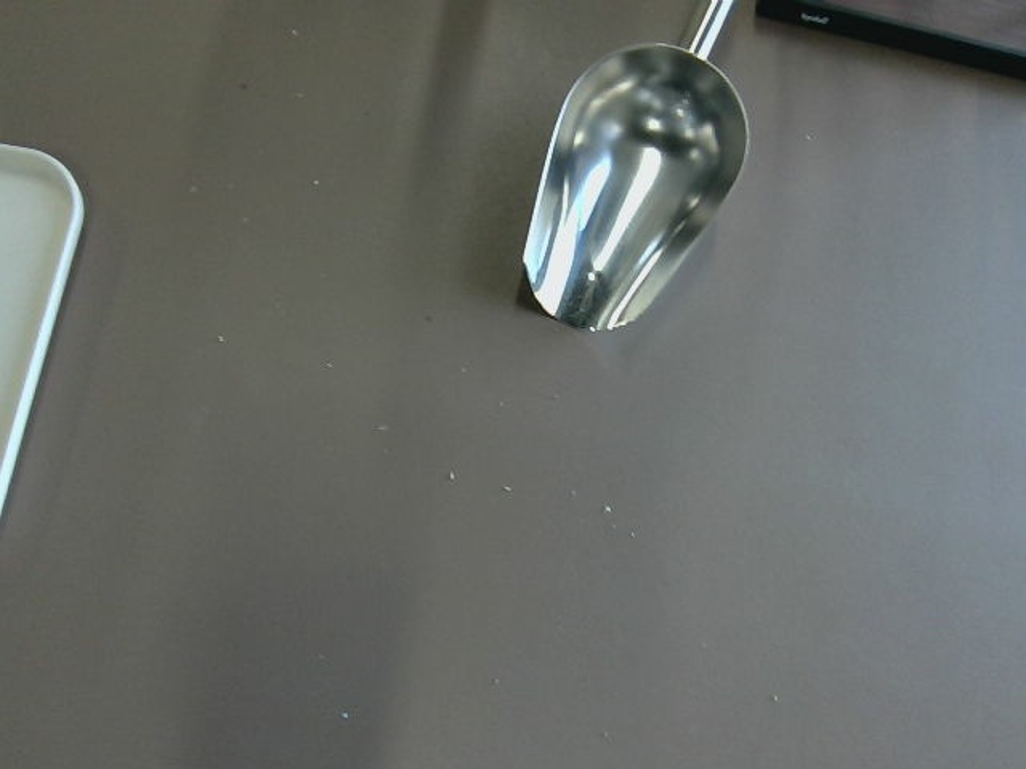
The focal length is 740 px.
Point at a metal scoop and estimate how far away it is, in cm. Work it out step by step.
Pixel: (650, 136)
Edge pixels: (556, 130), (730, 189)
Size in the image = √((730 − 556)² + (189 − 130)²) = 184 px
Real size ≈ 9.4 cm
Distance = focal length × real size / size in the image = 740 × 9.4 / 184 = 37.8 cm
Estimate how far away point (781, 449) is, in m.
0.390
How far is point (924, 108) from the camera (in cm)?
43.7
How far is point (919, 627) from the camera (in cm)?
37.6
